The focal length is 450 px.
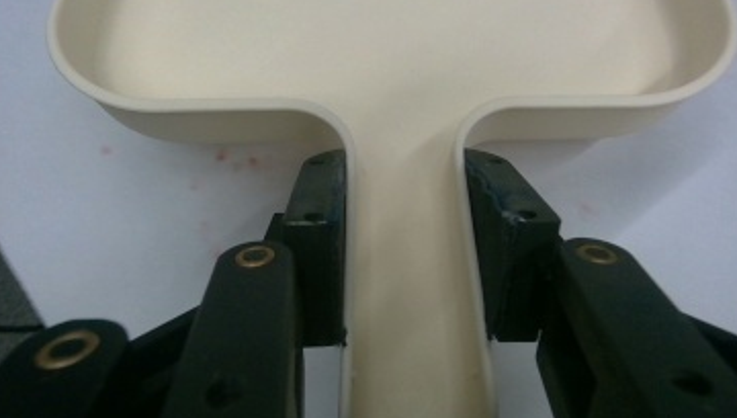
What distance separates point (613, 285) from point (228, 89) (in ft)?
0.331

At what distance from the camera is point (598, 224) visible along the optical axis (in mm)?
132

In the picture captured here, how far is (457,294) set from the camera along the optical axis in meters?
0.098

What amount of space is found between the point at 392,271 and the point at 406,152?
30 millimetres

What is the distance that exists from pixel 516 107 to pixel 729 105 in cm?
9.0

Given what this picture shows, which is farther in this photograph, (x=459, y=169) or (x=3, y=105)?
(x=3, y=105)

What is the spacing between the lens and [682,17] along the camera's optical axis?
0.400 ft

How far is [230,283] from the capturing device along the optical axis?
68 millimetres

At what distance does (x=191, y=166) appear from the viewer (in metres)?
0.148

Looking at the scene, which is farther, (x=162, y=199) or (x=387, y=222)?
(x=162, y=199)

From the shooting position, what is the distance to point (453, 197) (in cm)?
10.3

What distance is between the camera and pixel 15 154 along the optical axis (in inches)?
6.05

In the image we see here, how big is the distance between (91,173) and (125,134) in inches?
0.68

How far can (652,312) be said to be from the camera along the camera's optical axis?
59 millimetres

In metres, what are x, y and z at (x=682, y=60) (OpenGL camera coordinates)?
(0.083, 0.039, -0.115)

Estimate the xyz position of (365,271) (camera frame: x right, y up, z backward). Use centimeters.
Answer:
(-0.1, -1.5, -10.3)

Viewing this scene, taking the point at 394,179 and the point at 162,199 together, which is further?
the point at 162,199

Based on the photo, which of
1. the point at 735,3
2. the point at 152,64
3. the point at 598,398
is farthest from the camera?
the point at 735,3

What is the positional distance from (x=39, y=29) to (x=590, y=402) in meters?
0.205

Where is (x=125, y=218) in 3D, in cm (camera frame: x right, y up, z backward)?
(-7.9, -0.3, -14.6)

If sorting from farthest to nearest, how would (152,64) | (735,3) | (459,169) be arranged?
(735,3)
(152,64)
(459,169)

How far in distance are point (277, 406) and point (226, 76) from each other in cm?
9.5

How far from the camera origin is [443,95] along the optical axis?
11.9cm
